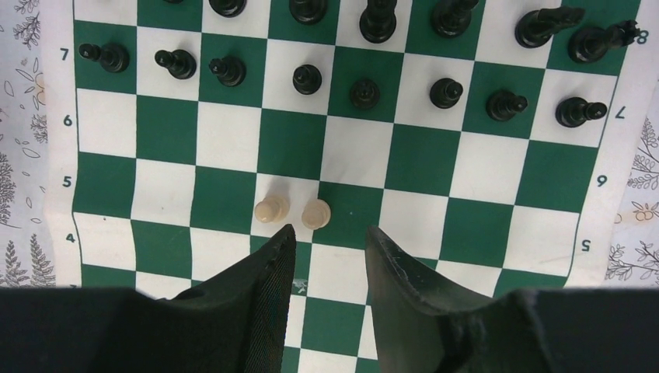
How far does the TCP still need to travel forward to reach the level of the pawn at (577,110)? 5.7 cm
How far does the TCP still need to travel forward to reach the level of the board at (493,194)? 3.7 cm
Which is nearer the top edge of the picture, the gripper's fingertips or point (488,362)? the gripper's fingertips
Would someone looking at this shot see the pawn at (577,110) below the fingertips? no
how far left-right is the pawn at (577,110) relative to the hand right 12.5 cm
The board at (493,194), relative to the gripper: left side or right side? right
